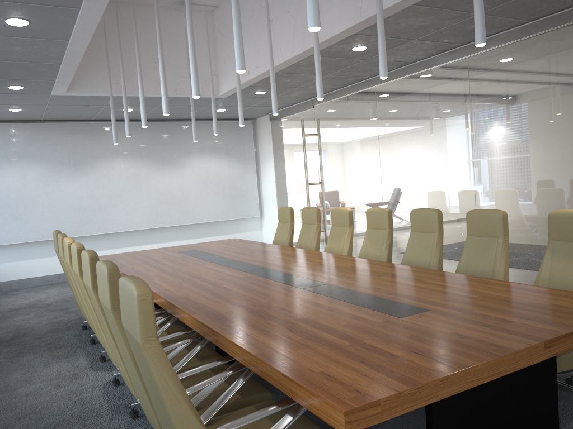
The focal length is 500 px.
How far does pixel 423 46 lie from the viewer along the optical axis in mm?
6709

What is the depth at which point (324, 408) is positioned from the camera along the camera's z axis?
2.07 m

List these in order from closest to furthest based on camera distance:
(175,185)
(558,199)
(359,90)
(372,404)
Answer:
1. (372,404)
2. (558,199)
3. (359,90)
4. (175,185)

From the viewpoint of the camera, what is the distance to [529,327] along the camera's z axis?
110 inches

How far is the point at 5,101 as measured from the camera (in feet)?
27.0

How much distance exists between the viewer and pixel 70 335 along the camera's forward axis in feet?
21.6

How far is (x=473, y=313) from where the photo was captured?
10.2 ft

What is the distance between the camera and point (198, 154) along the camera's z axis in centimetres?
1206

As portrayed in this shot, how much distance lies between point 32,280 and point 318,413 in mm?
10099

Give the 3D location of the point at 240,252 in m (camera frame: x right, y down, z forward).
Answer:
(-0.64, 0.52, 6.85)

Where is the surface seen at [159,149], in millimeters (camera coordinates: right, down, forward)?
(-2976, -1511, 11599)

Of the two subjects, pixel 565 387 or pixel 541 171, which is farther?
pixel 541 171

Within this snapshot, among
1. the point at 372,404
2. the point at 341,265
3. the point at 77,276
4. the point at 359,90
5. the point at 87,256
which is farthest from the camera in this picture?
the point at 359,90

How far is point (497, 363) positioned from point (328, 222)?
26.0 feet

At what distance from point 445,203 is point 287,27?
3444mm

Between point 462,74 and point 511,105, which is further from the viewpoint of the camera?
point 462,74

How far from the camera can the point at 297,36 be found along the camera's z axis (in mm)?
6555

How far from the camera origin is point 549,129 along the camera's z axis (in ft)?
19.4

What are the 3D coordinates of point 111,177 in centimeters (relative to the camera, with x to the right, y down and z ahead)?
(-391, -83, 1110)

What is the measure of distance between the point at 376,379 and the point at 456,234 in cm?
553

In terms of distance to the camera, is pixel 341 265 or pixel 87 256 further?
pixel 341 265

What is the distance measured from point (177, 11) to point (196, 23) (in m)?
0.37

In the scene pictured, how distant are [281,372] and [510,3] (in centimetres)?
473
